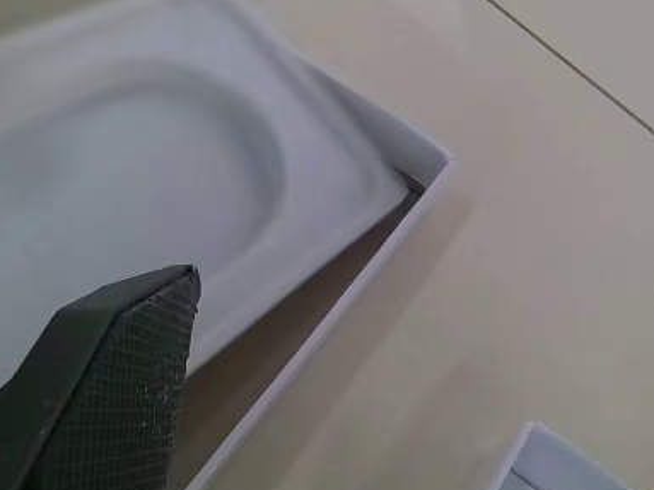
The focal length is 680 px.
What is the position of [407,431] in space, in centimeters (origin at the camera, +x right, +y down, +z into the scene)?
(2.0, 4.6, 16.4)

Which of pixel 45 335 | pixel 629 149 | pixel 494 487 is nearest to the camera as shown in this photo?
pixel 45 335

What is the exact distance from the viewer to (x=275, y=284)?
0.167 m

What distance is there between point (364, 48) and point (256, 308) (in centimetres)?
10.3

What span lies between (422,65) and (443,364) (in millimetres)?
105

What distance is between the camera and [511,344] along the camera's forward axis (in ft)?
0.582

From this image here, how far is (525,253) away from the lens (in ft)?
0.632

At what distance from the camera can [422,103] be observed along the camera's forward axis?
0.700 feet

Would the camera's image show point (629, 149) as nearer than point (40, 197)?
No

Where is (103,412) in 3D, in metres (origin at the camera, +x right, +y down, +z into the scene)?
(-0.023, 0.017, 0.070)

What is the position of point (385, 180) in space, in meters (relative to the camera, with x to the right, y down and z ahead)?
(0.017, -0.019, 0.195)

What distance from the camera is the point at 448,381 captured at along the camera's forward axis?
0.559 feet

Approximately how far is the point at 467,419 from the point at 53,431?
12.4cm

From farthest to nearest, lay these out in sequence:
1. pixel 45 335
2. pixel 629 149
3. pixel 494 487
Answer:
pixel 629 149, pixel 494 487, pixel 45 335

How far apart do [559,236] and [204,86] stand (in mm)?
112

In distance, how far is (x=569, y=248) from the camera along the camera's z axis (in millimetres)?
197

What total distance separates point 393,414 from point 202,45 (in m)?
0.115

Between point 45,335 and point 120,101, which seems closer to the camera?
point 45,335

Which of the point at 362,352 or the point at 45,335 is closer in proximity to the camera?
the point at 45,335

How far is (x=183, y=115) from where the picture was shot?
179 millimetres

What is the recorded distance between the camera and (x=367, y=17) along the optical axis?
0.234 m

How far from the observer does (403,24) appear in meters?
0.237

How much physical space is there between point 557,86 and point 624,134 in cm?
2.9
